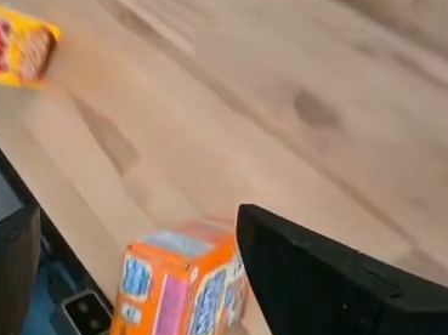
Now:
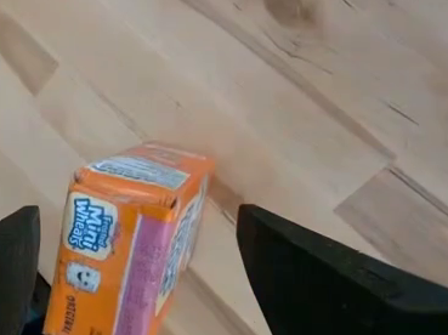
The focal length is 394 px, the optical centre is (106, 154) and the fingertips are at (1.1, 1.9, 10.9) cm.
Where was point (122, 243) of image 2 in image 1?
[154, 292]
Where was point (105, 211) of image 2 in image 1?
[145, 269]
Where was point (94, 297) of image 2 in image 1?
[137, 329]
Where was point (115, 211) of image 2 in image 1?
[151, 270]
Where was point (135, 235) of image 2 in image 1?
[163, 287]
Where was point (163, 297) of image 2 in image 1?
out of view
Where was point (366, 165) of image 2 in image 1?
[394, 248]
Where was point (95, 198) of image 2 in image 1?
[139, 260]
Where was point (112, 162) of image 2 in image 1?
[156, 236]
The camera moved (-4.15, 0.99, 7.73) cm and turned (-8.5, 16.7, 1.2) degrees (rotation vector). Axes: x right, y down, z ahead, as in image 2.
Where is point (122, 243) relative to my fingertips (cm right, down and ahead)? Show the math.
Match in image 1: (154, 292)
Lens distortion: small
Without the rotation = (154, 292) rotated by (8.5, -16.7, -1.2) degrees = (41, 230)
Shift in x = 41 - 122 = -81 px
Pixels from centre = 41 - 106 = -65 px
Depth = (focal length * move right - pixels from centre * move ahead) / shift = (394 * (-4.15) - (-65) * 7.73) / (-81) = (-1635.1 - (-502.45)) / (-81) = -1132.65 / (-81) = 14.0 cm
Right of the camera = (x - centre x) * depth / focal length = (122 - 106) * 14.0 / 394 = 0.6 cm
Down from the camera = (y - centre y) * depth / focal length = (243 - 154) * 14.0 / 394 = 3.2 cm
Offset = (right, down, depth) - fingertips = (0.6, 3.2, 14.0) - (1.1, 1.9, 10.9) = (-0.5, 1.3, 3.1) cm
Between the fingers? no
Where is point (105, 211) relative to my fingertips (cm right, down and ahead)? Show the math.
Match in image 1: (145, 269)
Lens distortion: small
Without the rotation = (145, 269) rotated by (8.5, -16.7, -1.2) degrees = (31, 209)
Shift in x = 31 - 105 = -74 px
Pixels from centre = 31 - 106 = -75 px
Depth = (focal length * move right - pixels from centre * move ahead) / shift = (394 * (-4.15) - (-75) * 7.73) / (-74) = (-1635.1 - (-579.75)) / (-74) = -1055.35 / (-74) = 14.3 cm
Right of the camera = (x - centre x) * depth / focal length = (105 - 106) * 14.3 / 394 = 0.0 cm
Down from the camera = (y - centre y) * depth / focal length = (211 - 154) * 14.3 / 394 = 2.1 cm
Offset = (right, down, depth) - fingertips = (0.0, 2.1, 14.3) - (1.1, 1.9, 10.9) = (-1.1, 0.2, 3.4) cm
Between the fingers? no
